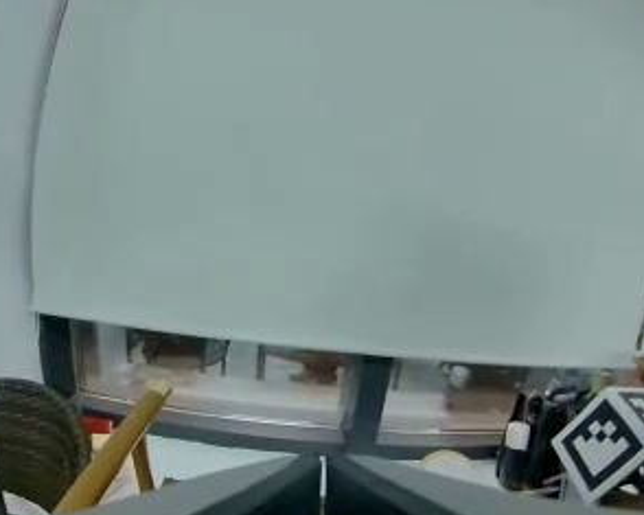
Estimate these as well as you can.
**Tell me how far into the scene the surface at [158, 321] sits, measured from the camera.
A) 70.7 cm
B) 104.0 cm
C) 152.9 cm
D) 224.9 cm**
A

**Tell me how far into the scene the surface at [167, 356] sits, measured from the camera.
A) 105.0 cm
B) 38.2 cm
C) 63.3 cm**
A

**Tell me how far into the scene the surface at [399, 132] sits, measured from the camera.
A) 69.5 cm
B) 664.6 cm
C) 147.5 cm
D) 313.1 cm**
A

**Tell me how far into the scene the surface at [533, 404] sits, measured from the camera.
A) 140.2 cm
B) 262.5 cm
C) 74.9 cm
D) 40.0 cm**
C

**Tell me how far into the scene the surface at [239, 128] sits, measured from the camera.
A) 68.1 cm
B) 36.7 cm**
A

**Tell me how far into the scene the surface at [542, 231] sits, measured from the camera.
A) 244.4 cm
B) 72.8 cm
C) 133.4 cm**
B

